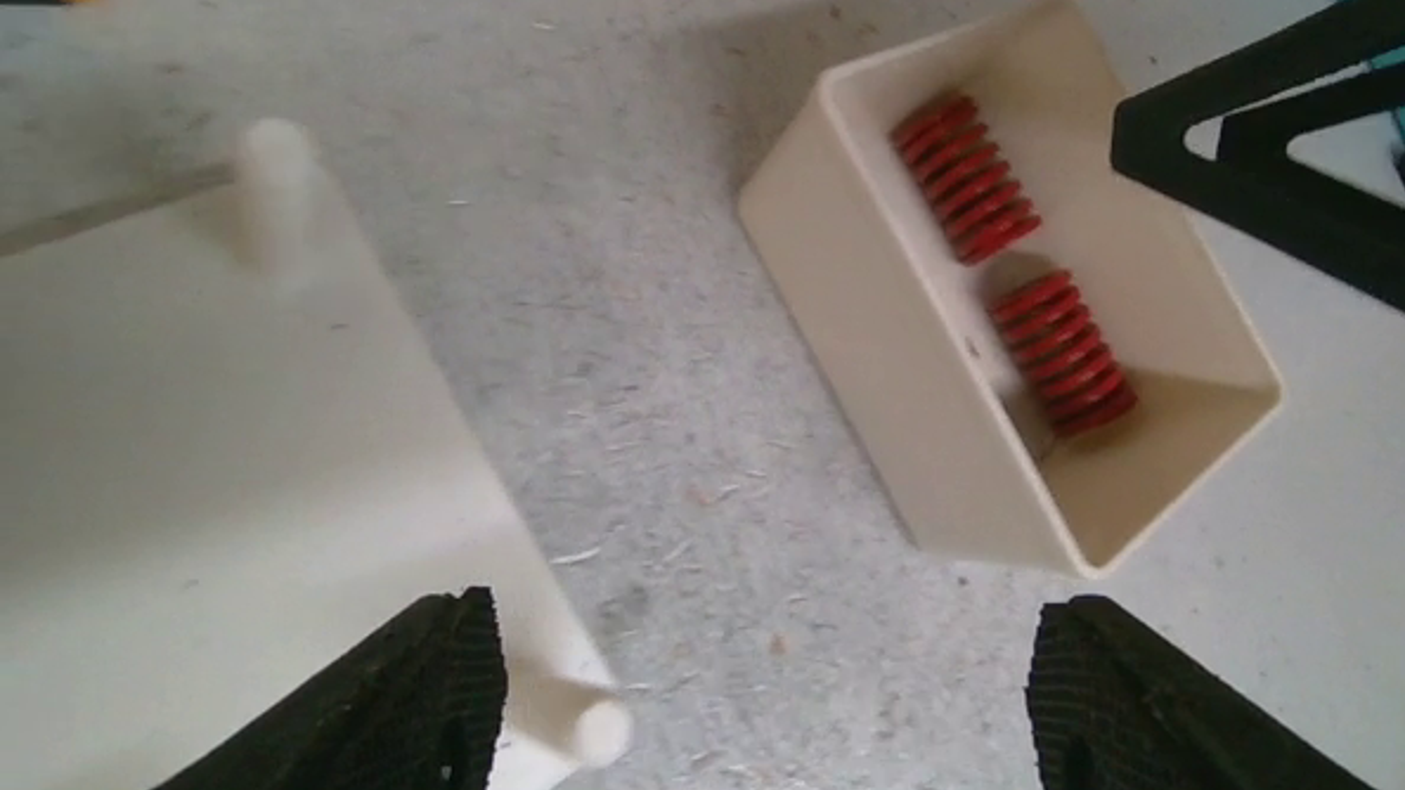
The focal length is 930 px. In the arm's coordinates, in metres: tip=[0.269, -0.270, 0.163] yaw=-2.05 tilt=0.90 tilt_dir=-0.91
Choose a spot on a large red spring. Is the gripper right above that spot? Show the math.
Large red spring: at (980, 206)
Going straight down, the gripper lands at: (490, 655)
Gap right in the image ~ 0.140 m
Gap up in the image ~ 0.141 m
Image right, in the arm's axes = (cos(yaw), sin(yaw)) = (cos(-2.05), sin(-2.05)) = (-0.461, -0.887)
Image up, in the arm's axes = (-sin(yaw), cos(yaw)) = (0.887, -0.461)
Move = gap right * image right + gap up * image up = 0.140 * (-0.461, -0.887) + 0.141 * (0.887, -0.461) = (0.061, -0.189) m
New position = tip + move = (0.269, -0.270) + (0.061, -0.189) = (0.330, -0.459) m
Length of the move = sqrt(0.061**2 + (-0.189)**2) = 0.199 m
Lined up (within 0.02 m)? 0.199 >= 0.02, so no
